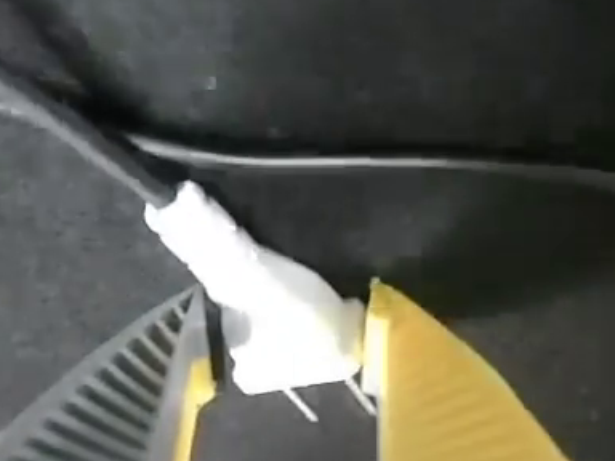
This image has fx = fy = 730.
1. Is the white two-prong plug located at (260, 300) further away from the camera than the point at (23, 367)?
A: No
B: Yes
A
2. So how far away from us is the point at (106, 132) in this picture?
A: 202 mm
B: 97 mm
B
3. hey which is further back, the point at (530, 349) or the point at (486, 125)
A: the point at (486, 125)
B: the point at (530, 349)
B
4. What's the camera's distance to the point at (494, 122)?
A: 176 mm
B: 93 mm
B
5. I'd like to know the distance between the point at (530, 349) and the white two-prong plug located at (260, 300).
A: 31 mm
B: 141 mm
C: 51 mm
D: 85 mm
C
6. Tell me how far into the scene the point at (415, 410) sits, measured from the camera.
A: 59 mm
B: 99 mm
B
